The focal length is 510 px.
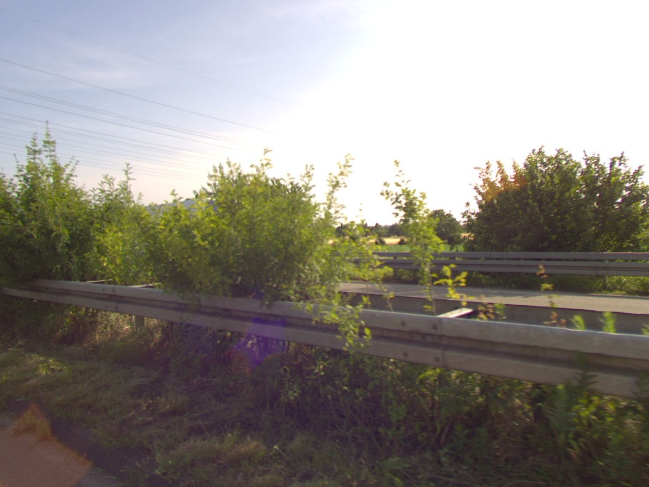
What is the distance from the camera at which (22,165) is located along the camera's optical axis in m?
7.14

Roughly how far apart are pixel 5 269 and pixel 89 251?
58.7 inches

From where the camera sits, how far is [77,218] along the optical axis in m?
6.65

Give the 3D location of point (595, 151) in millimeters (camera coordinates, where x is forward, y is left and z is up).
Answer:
(14498, -7668, 2516)

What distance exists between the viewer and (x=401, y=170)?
3.92m

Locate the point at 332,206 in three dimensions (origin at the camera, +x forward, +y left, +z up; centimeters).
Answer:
(376, -6, 26)

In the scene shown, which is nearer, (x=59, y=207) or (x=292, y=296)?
(x=59, y=207)

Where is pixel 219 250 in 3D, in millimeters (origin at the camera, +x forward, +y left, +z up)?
(4115, 852, -56)

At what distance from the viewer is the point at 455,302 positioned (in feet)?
12.4

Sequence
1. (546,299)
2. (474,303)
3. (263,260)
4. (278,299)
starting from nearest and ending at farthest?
(546,299) < (474,303) < (263,260) < (278,299)

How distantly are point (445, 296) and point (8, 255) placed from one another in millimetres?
5917

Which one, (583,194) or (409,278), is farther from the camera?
(583,194)

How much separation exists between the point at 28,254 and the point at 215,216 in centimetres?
385

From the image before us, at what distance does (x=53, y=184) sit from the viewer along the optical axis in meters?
7.45

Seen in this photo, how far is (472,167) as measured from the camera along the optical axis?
1633 cm

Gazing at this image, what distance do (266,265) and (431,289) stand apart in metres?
1.27

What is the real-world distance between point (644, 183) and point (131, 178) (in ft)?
45.1

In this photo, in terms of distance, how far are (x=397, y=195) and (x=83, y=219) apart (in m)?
4.68

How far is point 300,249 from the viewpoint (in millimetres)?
3897

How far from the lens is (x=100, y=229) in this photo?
6.80 meters

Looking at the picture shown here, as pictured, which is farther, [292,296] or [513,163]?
[513,163]

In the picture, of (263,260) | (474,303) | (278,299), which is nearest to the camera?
(474,303)

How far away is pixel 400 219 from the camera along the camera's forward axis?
4.21 metres
